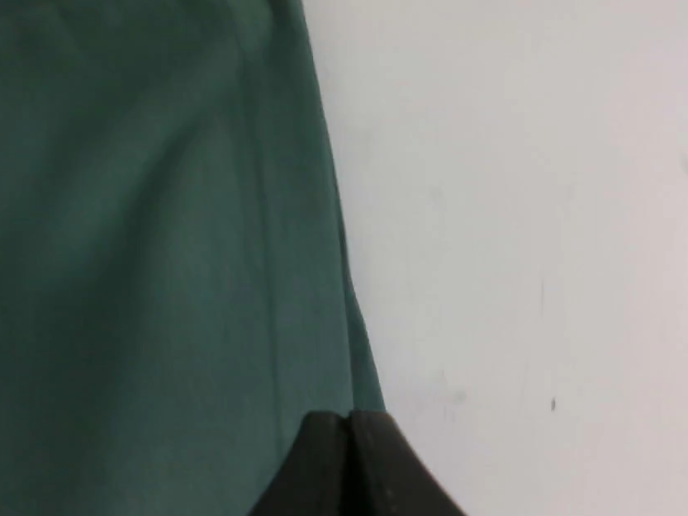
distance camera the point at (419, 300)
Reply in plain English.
In camera coordinates, the point at (419, 300) has a depth of 8.6 in.
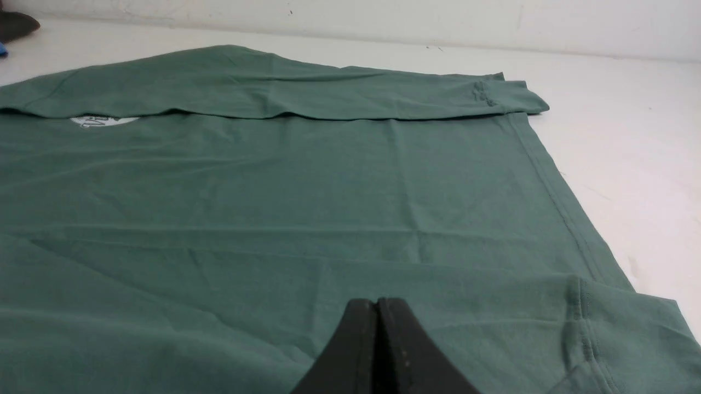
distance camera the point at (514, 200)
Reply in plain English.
In camera coordinates, the point at (514, 200) has a depth of 16.4 in.
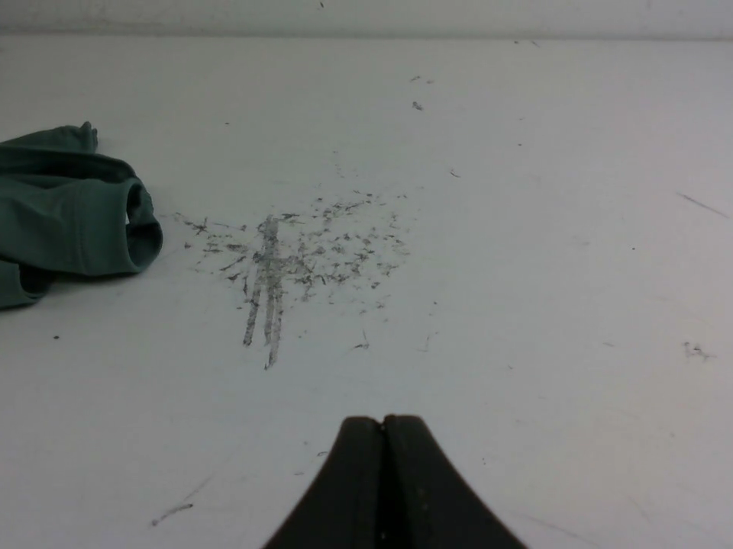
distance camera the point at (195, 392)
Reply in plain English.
In camera coordinates, the point at (195, 392) has a depth of 12.8 in.
